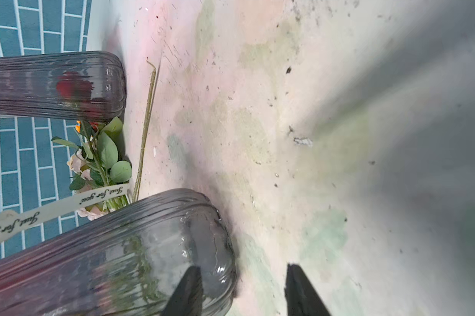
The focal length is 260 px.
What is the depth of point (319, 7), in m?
0.12
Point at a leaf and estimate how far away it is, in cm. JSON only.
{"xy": [107, 148], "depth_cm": 40.6}
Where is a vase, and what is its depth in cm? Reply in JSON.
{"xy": [71, 86], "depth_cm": 35.9}
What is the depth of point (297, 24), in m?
0.14
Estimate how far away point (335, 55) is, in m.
0.12
